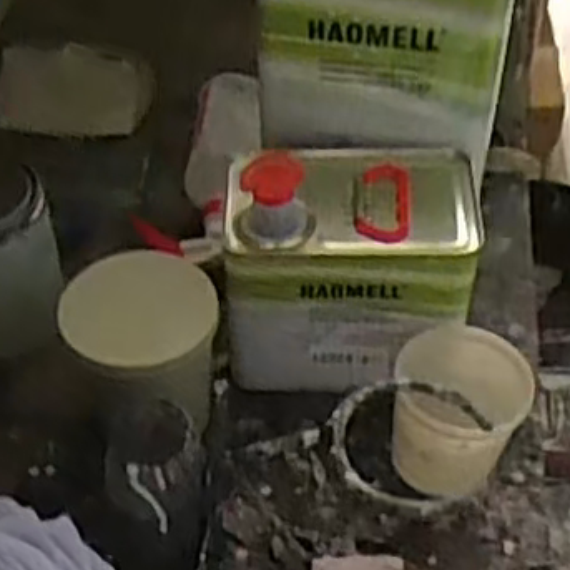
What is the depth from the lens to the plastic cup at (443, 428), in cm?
72.5
